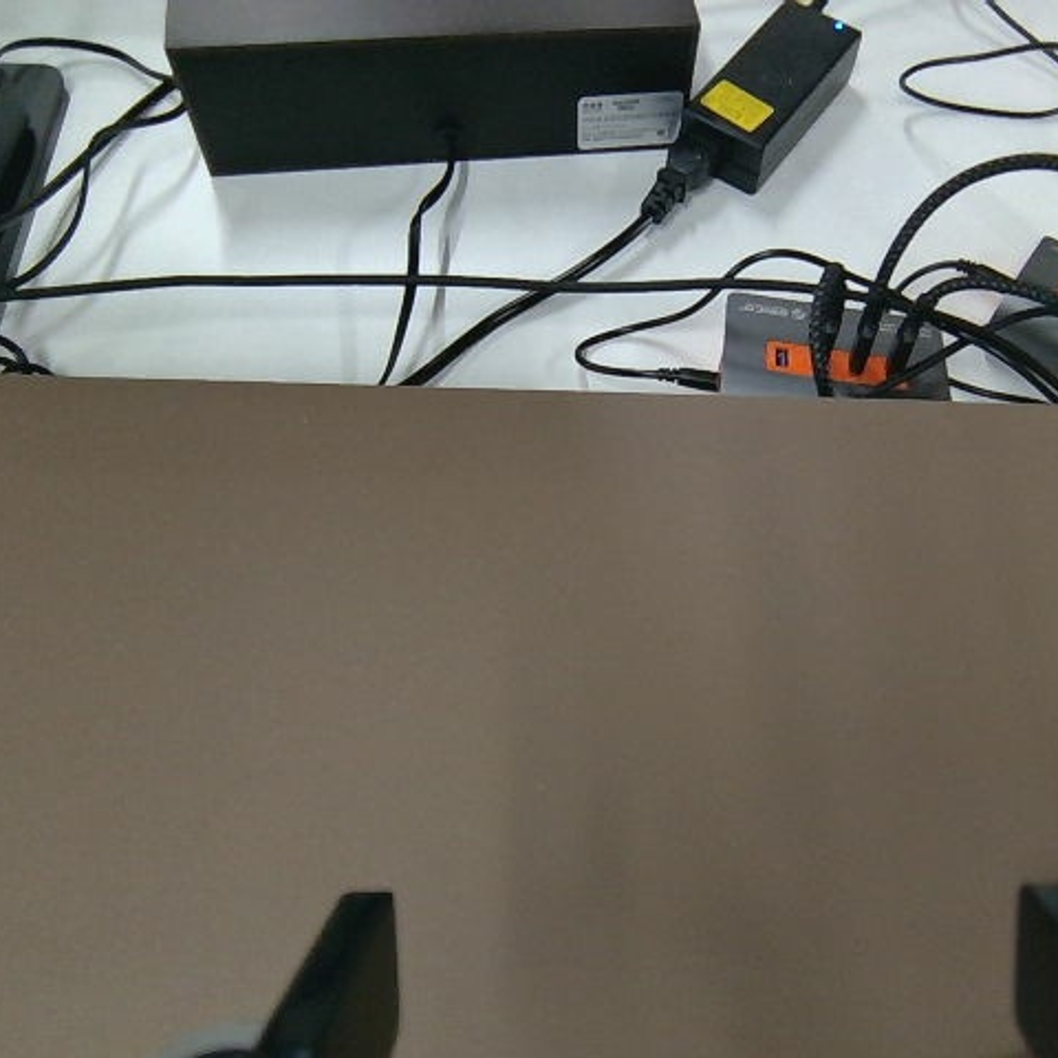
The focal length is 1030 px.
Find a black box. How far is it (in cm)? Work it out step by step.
Pixel: (292, 82)
Endpoints: (181, 87), (688, 87)
Size in the image = 688 - 181 = 507 px
True size ≈ 22.1 cm
Distance from the camera = focal length · true size / size in the image = 1030 · 22.1 / 507 = 44.9 cm
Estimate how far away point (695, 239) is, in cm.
47.2
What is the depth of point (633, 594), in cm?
31.8
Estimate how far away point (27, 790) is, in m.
0.28
